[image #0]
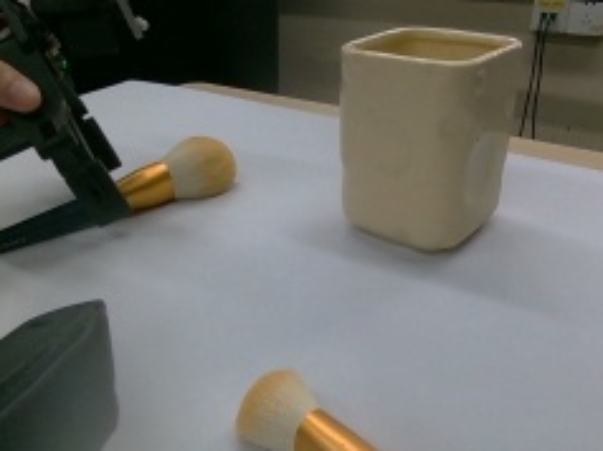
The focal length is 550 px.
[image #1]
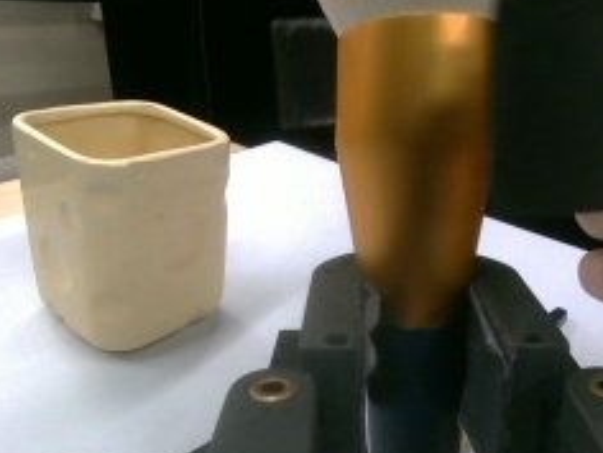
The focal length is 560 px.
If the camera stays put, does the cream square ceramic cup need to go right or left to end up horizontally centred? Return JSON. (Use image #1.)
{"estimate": "right"}
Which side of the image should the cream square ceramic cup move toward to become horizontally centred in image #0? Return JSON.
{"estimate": "left"}
